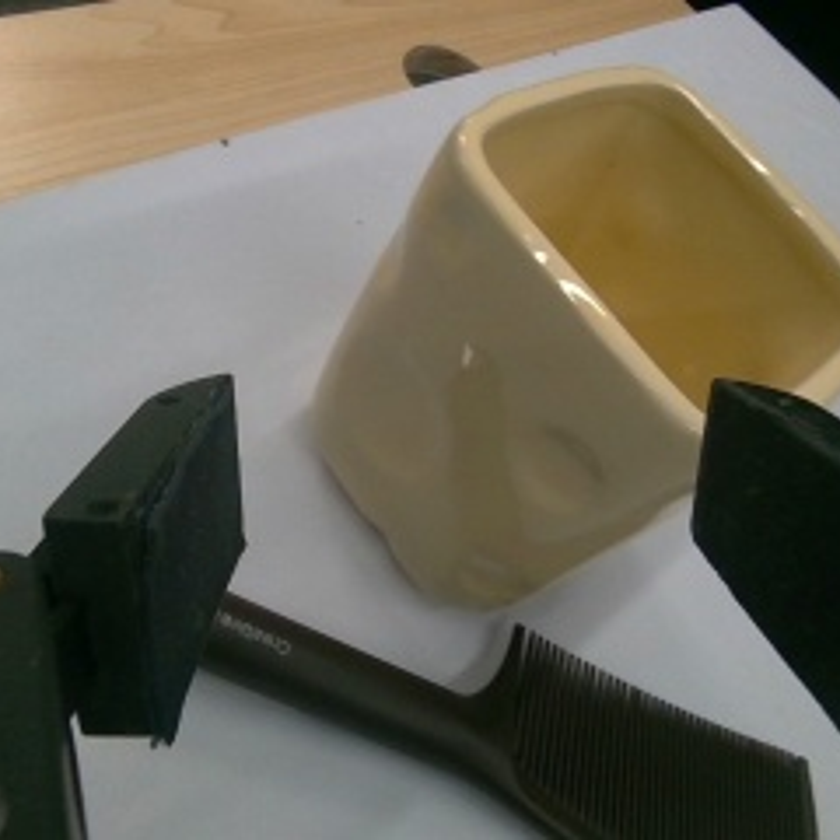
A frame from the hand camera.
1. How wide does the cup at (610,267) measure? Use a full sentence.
The breadth of the cup at (610,267) is about 0.077 meters.
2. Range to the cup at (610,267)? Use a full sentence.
The depth of the cup at (610,267) is 0.206 meters.
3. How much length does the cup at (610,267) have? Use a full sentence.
The span of the cup at (610,267) along its longest direction is 0.130 meters.
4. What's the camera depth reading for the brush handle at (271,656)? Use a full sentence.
Judging by eye, the brush handle at (271,656) is 0.177 meters from the camera.
